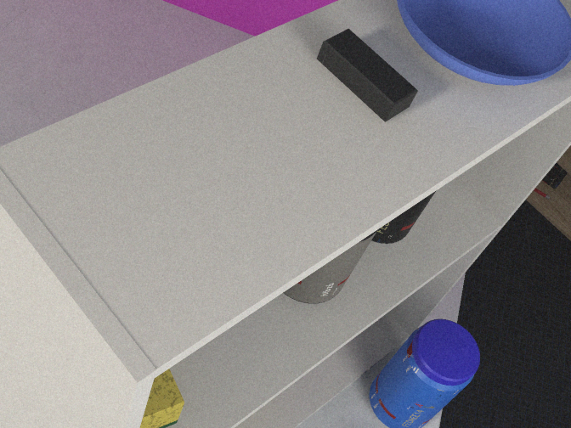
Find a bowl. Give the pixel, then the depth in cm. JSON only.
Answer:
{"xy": [493, 37], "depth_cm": 59.5}

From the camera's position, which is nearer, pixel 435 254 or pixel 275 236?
pixel 275 236

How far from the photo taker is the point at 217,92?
0.50 meters

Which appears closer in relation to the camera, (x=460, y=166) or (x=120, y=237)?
(x=120, y=237)

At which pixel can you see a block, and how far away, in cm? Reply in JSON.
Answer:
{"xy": [366, 75], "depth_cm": 51.9}

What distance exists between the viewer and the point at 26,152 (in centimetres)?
44.4

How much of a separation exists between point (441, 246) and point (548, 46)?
0.28 m

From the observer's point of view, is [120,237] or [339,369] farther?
[339,369]

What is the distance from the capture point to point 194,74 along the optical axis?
1.665 feet

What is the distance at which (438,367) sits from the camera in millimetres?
872

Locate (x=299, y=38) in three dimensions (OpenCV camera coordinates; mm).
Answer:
(9, -117, 550)

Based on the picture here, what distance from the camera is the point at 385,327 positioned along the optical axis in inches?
41.41

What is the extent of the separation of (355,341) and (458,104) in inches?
20.95

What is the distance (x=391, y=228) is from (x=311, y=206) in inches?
12.27

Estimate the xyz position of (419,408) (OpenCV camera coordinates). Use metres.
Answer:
(0.149, 0.217, 0.922)

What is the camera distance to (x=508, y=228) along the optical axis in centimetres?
209.0

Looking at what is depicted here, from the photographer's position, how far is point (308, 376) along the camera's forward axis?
0.98 m

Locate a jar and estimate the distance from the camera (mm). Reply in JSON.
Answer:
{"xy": [425, 374], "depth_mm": 881}

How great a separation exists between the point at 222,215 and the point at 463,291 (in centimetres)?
156.6

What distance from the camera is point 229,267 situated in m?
0.43
